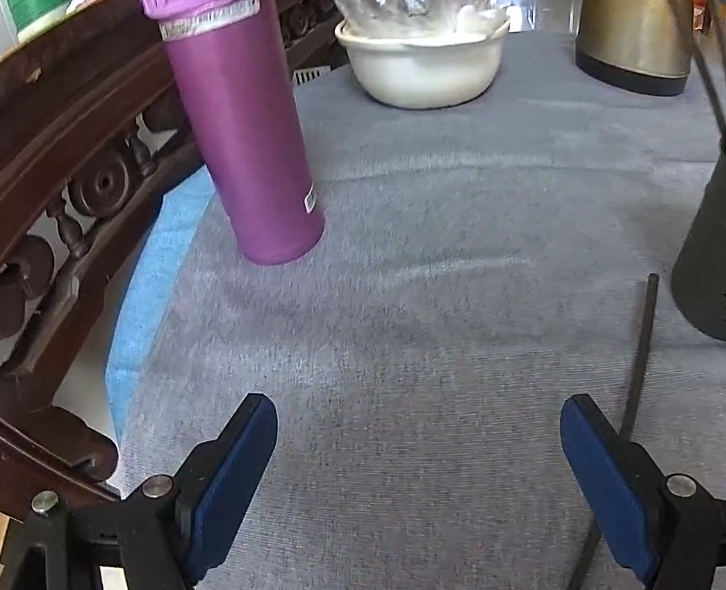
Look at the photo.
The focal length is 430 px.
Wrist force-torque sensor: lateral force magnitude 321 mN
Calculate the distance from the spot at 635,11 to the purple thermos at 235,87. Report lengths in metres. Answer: That's roughly 0.435 m.
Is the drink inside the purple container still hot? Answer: Can't tell from the photo
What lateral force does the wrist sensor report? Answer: The wrist sensor reports a lateral force of 321 mN.
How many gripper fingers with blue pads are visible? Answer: Two
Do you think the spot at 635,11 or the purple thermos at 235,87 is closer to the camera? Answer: I'd say the purple thermos.
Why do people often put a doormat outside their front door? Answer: It lets people wipe dirt and water off their shoes before going inside.
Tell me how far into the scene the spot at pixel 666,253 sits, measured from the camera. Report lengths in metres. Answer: 0.242 m from the camera.
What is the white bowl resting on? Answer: A grey cloth
